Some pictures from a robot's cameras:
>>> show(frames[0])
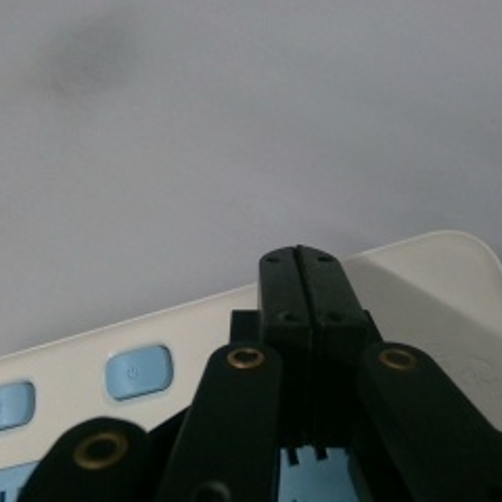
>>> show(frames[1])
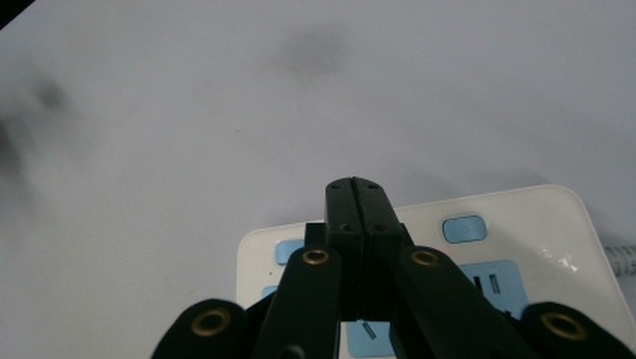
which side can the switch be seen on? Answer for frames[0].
left
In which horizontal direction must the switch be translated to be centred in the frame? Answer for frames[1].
left
